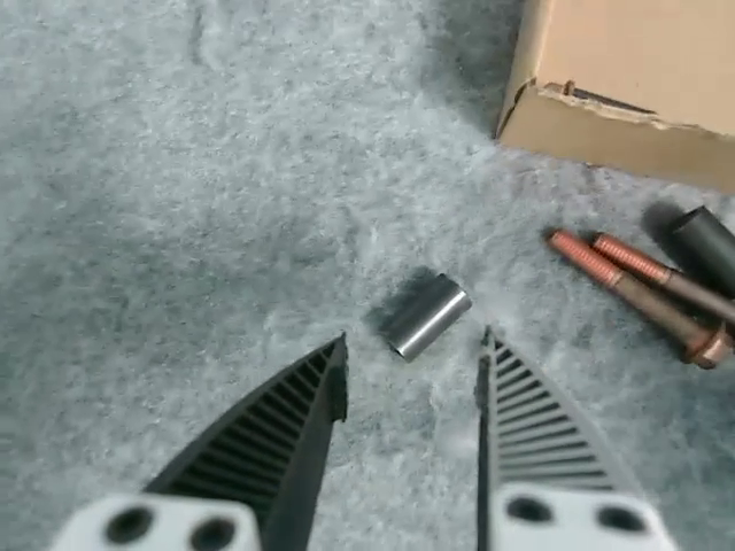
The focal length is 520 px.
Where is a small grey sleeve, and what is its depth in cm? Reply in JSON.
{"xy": [425, 316], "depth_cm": 19.3}
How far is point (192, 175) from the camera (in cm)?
21.6
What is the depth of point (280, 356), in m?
0.203
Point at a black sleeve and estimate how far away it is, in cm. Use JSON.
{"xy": [703, 241], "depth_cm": 19.2}
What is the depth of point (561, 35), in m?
0.218
